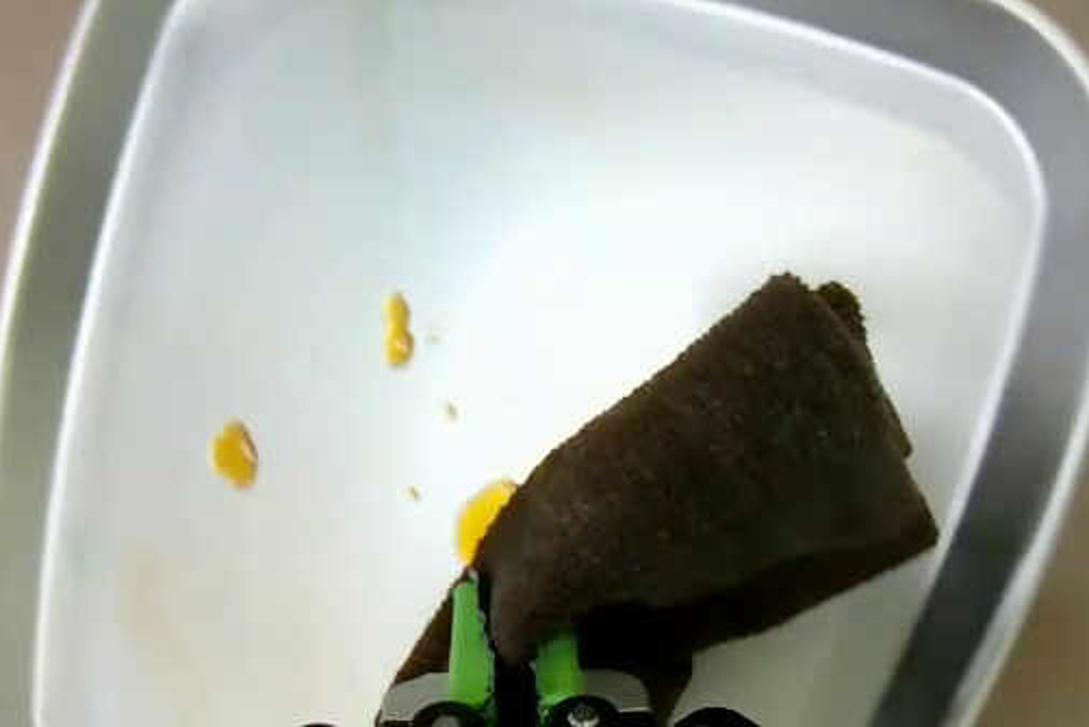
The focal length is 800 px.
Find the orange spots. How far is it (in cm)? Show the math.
Position in the image: (235, 450)
Edges: (234, 422), (234, 487)
Size in the image = 487 - 422 = 65 px
Real size ≈ 2.0 cm
Depth = focal length · real size / size in the image = 800 · 2.0 / 65 = 24.6 cm
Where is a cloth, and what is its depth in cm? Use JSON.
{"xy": [723, 489], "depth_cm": 11.9}
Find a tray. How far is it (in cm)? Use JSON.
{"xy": [59, 291], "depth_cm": 23.8}
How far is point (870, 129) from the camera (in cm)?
16.8
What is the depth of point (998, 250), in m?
0.158
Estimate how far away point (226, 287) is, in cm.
22.9
